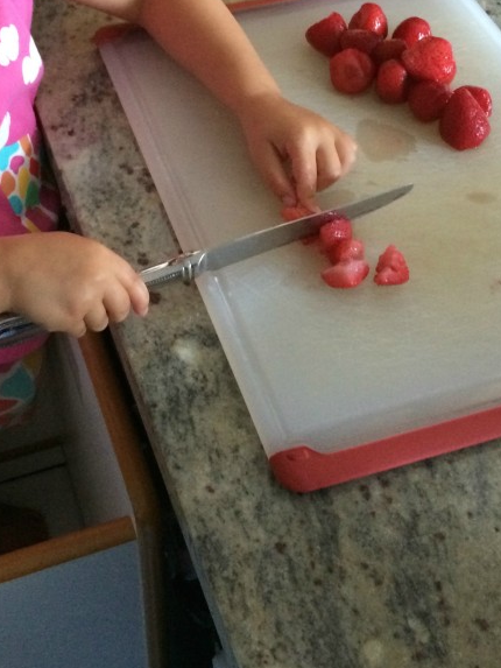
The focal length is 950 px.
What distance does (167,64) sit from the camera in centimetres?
77

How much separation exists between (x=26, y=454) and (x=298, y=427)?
0.61 meters

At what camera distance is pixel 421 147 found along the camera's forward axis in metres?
0.72

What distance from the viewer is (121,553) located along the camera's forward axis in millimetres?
649

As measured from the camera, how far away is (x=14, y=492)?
3.59ft

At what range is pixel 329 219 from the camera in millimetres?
652

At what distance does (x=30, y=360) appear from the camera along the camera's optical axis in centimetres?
86

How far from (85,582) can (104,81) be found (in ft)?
1.27

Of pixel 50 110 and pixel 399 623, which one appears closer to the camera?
pixel 399 623

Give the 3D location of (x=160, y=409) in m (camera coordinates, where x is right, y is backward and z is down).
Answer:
(-0.05, -0.58, 0.05)

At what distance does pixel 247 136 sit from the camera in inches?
28.0

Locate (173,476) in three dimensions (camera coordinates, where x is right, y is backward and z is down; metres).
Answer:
(-0.04, -0.55, 0.08)

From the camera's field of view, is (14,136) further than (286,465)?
Yes

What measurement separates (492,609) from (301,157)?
1.06 feet

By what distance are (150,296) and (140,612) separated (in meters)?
0.25

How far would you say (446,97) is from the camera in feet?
2.36

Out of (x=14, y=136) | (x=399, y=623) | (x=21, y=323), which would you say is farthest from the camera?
(x=14, y=136)

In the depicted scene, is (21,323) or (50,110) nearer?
(21,323)

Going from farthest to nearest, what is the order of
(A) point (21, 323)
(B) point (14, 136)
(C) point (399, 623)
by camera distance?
(B) point (14, 136) > (A) point (21, 323) > (C) point (399, 623)

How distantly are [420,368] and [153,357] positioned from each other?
17cm

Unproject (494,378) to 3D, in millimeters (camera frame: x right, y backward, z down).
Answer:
(149, -596, 26)

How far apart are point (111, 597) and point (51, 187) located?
0.34 meters

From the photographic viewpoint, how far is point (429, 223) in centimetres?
67
